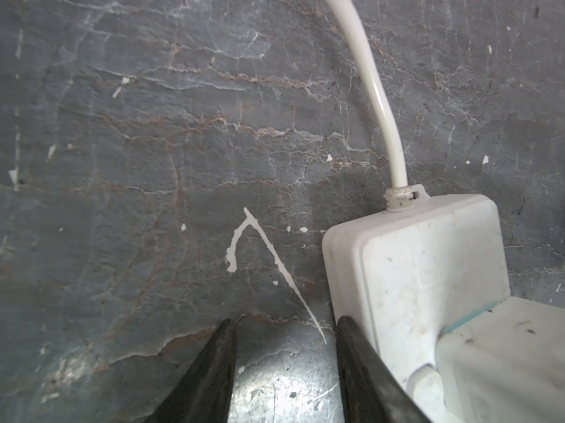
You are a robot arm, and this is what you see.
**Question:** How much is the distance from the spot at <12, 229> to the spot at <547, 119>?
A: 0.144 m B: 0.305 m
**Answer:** B

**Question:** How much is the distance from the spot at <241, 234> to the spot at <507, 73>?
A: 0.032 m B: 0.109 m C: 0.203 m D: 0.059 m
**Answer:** C

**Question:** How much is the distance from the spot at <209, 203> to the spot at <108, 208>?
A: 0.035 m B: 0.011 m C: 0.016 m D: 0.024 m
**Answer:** A

